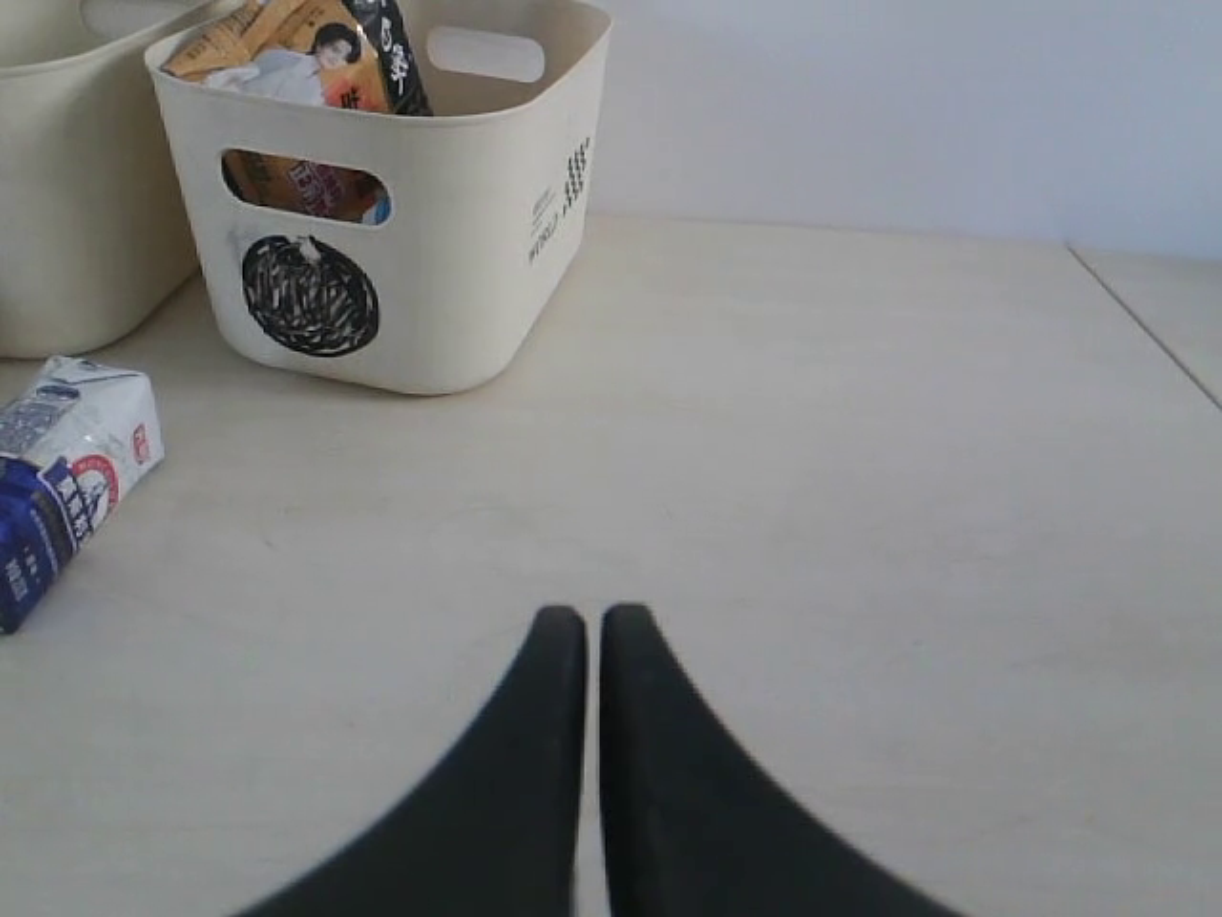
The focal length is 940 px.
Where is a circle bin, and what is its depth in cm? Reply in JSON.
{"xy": [447, 285], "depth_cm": 42.2}
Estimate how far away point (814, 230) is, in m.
0.67
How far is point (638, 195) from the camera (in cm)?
65.8
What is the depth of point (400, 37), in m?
0.49
